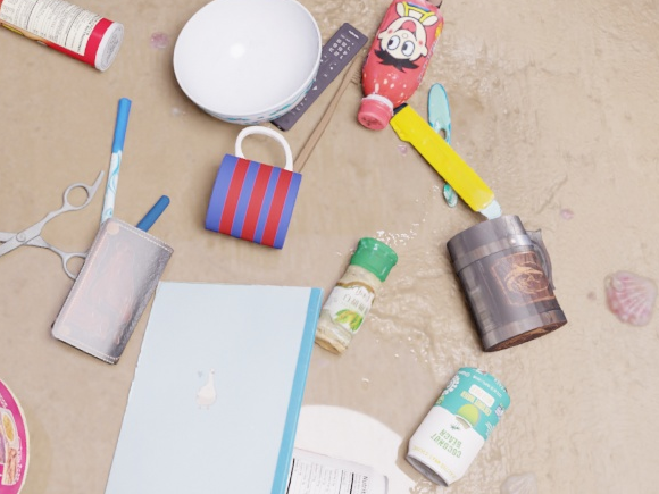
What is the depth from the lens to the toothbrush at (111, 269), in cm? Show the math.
Edges: (160, 197), (88, 344)
Actual span parallel to the image plane ≈ 15.7 cm
Span in the image = √((160 − 88)² + (344 − 197)²) = 164 px
Focal length ≈ 1040 px
Distance from the camera = focal length × actual span ÷ span in the image = 1040 × 15.7 ÷ 164 = 99.6 cm
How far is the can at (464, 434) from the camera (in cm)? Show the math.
Edges: (492, 375), (425, 476)
Actual span parallel to the image plane ≈ 11.0 cm
Span in the image = √((492 − 425)² + (476 − 375)²) = 121 px
Distance from the camera = focal length × actual span ÷ span in the image = 1040 × 11.0 ÷ 121 = 94.5 cm
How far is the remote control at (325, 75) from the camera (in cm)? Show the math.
Edges: (357, 29), (275, 125)
Actual span parallel to the image plane ≈ 13.0 cm
Span in the image = √((357 − 275)² + (125 − 29)²) = 126 px
Distance from the camera = focal length × actual span ÷ span in the image = 1040 × 13.0 ÷ 126 = 107.3 cm
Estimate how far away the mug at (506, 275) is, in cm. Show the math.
Edges: (485, 220), (529, 341)
Actual span parallel to the image plane ≈ 12.2 cm
Span in the image = √((529 − 485)² + (341 − 220)²) = 129 px
Distance from the camera = focal length × actual span ÷ span in the image = 1040 × 12.2 ÷ 129 = 98.4 cm
